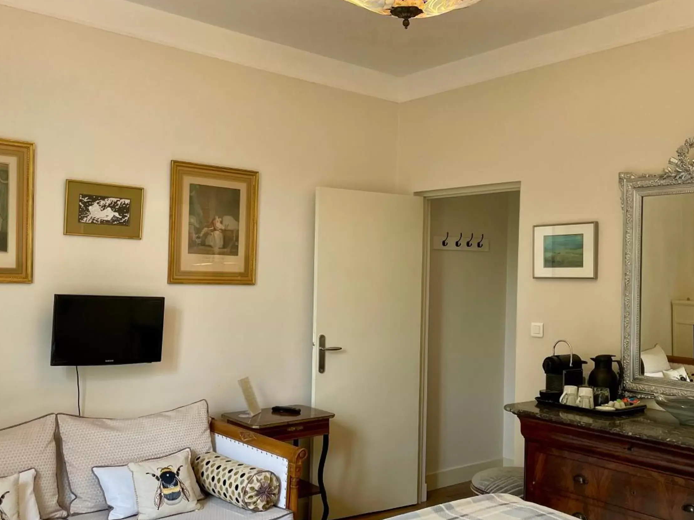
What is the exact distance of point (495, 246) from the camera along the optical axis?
556cm

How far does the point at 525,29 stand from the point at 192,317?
2.46 meters

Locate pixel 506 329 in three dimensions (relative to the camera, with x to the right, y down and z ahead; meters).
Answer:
(1.31, 0.57, 5.64)

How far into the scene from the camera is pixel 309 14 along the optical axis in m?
3.75

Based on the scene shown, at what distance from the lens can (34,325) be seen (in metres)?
3.34

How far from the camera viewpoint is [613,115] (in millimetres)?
3684

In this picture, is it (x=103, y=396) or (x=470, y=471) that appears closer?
(x=103, y=396)

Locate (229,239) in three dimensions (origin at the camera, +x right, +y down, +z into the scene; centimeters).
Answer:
(-68, -11, 403)

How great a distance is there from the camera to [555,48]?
3.96m

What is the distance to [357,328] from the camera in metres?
4.42

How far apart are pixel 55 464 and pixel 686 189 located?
321 cm

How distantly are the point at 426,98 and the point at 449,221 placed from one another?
967 millimetres

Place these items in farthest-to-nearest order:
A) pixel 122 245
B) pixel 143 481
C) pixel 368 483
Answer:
pixel 368 483, pixel 122 245, pixel 143 481

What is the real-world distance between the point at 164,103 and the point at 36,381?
1587 millimetres

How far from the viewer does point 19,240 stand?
3314 mm

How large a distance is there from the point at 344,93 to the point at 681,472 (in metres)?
3.03

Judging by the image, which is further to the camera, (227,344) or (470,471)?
(470,471)

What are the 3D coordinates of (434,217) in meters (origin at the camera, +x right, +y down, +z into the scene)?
(0.65, -0.31, 5.15)

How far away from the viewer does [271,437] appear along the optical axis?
3684 mm

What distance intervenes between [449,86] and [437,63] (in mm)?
166

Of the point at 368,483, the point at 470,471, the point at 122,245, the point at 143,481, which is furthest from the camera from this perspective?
the point at 470,471

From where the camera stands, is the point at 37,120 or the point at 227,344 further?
the point at 227,344

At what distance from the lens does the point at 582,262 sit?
3751 millimetres
